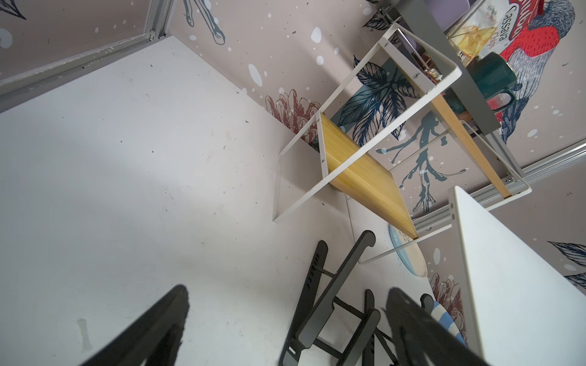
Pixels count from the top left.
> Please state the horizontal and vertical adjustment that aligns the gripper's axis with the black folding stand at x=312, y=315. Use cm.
3.5 cm right, then 22.8 cm down
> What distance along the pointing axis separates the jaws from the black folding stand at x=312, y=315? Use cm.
12.9 cm
